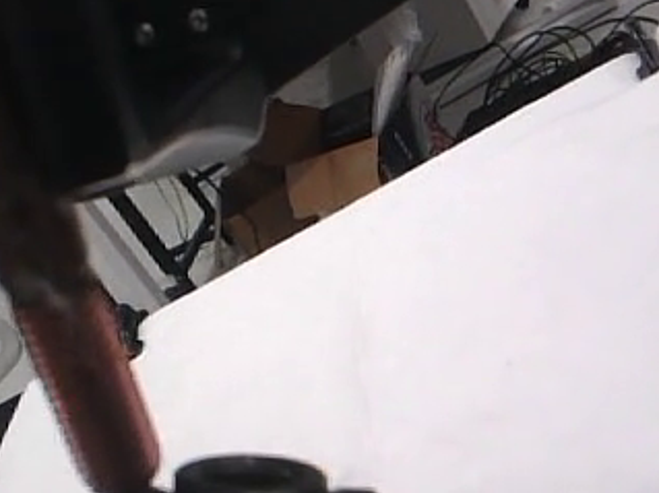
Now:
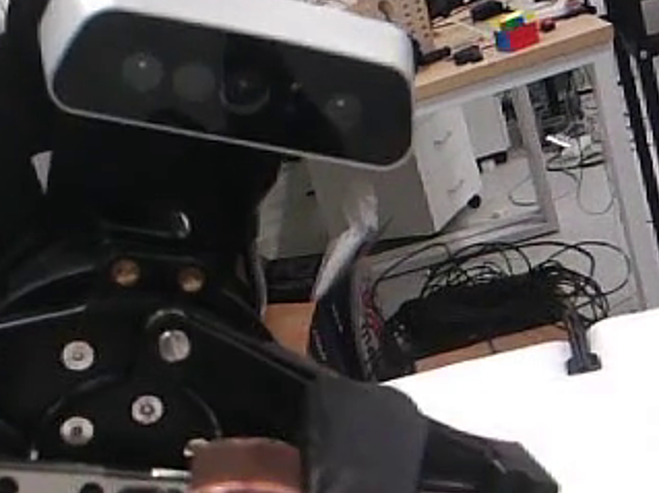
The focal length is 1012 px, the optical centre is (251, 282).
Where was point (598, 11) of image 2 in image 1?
out of view
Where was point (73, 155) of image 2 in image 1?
out of view
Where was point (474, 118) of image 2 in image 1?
out of view
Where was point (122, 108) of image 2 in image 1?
out of view
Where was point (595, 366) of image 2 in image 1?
out of view
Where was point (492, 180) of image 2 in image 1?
out of view
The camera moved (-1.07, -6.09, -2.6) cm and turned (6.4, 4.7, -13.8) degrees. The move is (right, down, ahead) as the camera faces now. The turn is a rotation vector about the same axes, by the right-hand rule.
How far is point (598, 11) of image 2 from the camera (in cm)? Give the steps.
In image 1: out of view, so can't triangulate
Depth by eye ≈ 193.8 cm
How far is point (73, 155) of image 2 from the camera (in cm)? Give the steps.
In image 1: out of view, so can't triangulate
Depth by eye ≈ 19.5 cm
